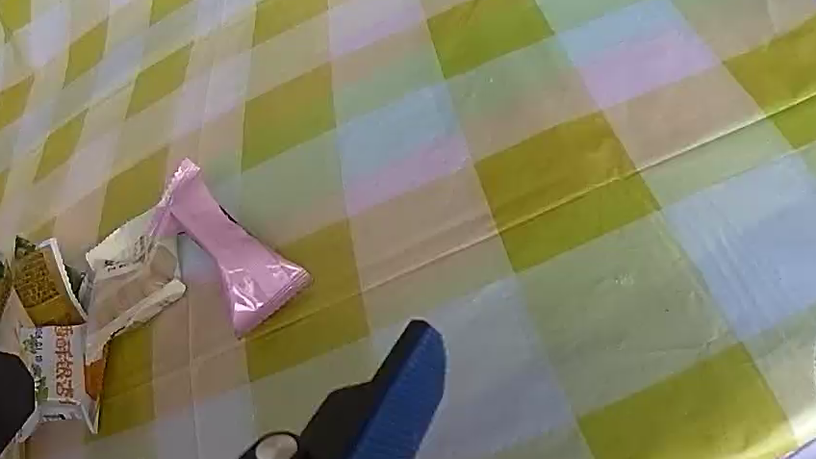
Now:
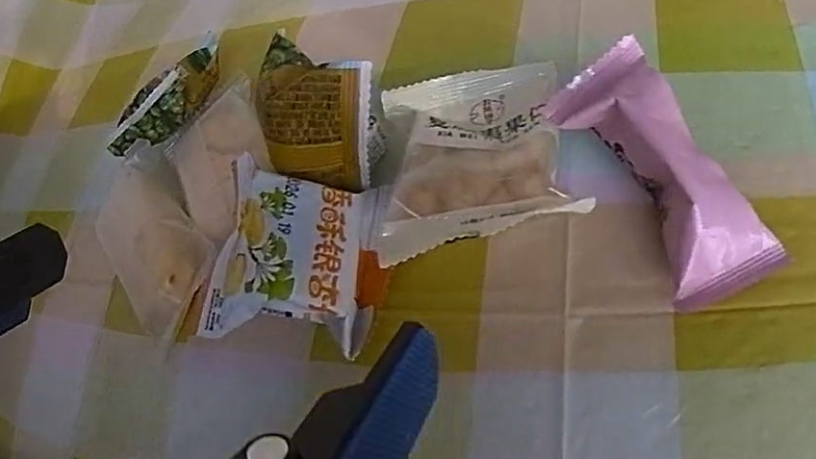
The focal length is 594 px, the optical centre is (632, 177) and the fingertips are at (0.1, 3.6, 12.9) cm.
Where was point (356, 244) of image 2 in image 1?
[80, 357]
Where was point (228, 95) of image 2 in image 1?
[12, 289]
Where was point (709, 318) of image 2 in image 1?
[267, 338]
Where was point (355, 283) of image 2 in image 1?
[83, 381]
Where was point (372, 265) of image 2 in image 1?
[87, 366]
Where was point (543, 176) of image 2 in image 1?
[163, 276]
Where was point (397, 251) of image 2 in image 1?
[93, 353]
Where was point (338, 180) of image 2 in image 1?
[68, 320]
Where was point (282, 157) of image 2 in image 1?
[35, 316]
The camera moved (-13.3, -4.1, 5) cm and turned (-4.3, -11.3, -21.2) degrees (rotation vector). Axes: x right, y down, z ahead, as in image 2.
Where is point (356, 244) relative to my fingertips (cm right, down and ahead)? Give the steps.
Match in image 1: (80, 357)
Lens distortion: too large to triangulate
Depth by eye ≈ 16.1 cm
Right of the camera ≈ -8.1 cm
Down from the camera ≈ 2.0 cm
From the fingertips = (right, down, depth) - fingertips = (-8.1, 2.0, 16.1) - (0.1, 3.6, 12.9) = (-8.2, -1.6, 3.2) cm
Between the fingers? no
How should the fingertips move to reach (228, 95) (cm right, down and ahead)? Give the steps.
Match in image 1: (12, 289)
Lens distortion: too large to triangulate
Depth by eye ≈ 20.0 cm
Right of the camera ≈ -16.5 cm
Down from the camera ≈ -3.3 cm
From the fingertips = (right, down, depth) - fingertips = (-16.5, -3.3, 20.0) - (0.1, 3.6, 12.9) = (-16.6, -6.9, 7.1) cm
Between the fingers? no
